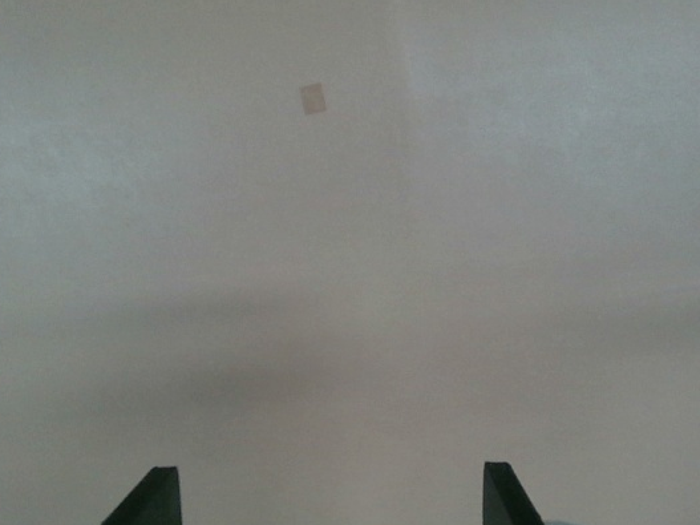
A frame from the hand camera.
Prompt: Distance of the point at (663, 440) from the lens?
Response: The camera is 0.582 m from the point at (663, 440).

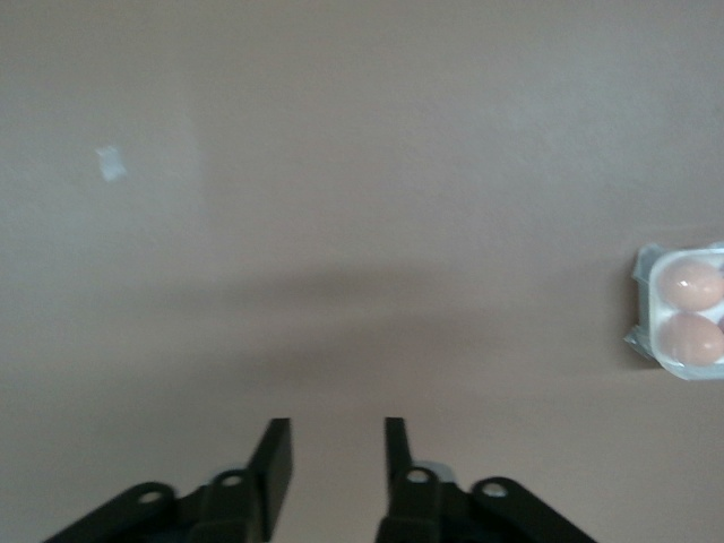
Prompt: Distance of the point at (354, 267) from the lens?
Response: The camera is 0.412 m from the point at (354, 267).

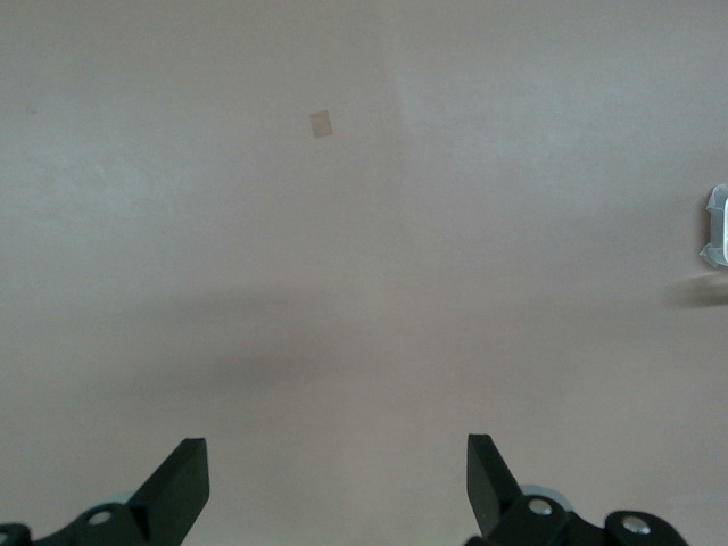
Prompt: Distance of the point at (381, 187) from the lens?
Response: The camera is 0.559 m from the point at (381, 187).

